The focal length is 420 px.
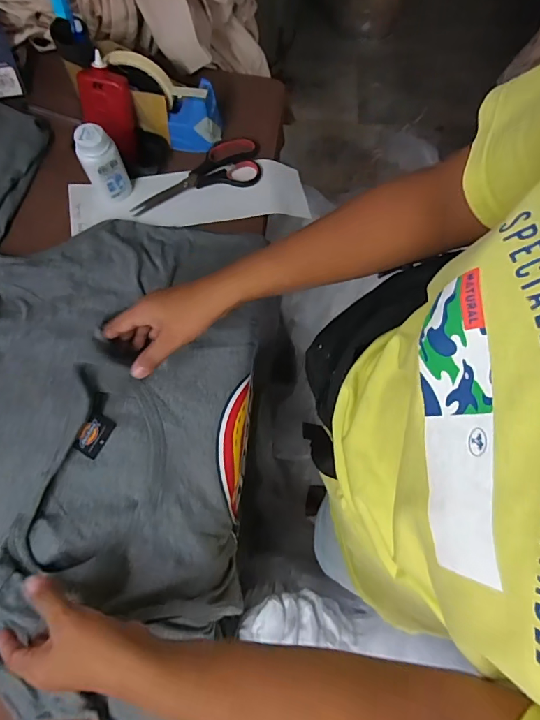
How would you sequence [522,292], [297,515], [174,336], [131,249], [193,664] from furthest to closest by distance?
[297,515] > [131,249] > [174,336] > [193,664] > [522,292]

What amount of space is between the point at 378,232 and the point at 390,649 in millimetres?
516

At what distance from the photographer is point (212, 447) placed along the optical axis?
466 millimetres

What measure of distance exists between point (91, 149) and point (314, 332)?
1.461 ft

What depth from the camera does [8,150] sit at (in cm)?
49.9

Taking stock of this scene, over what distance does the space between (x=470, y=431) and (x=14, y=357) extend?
0.46 metres

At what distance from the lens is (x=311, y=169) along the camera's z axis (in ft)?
4.65

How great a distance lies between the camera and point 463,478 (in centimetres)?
21.3

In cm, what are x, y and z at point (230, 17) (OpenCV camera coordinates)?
(-6.1, -53.2, 62.0)

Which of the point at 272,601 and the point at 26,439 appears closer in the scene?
the point at 26,439

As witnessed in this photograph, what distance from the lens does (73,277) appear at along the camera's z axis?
1.615 ft

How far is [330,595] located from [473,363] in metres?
0.52

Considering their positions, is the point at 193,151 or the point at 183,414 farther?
the point at 193,151

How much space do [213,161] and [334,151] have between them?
108.5 cm

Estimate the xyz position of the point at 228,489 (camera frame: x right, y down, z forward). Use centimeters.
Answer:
(-4.6, 13.9, 46.7)

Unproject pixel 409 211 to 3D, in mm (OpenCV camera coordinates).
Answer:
(120, -130, 363)

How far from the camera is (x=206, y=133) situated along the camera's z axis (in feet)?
1.73

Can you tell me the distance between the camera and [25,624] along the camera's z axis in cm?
38.3

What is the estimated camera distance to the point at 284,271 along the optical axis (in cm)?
39.2

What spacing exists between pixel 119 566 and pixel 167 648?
104mm

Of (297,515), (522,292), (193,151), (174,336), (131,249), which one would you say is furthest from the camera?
(297,515)

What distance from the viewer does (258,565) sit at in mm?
673

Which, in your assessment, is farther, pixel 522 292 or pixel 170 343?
pixel 170 343
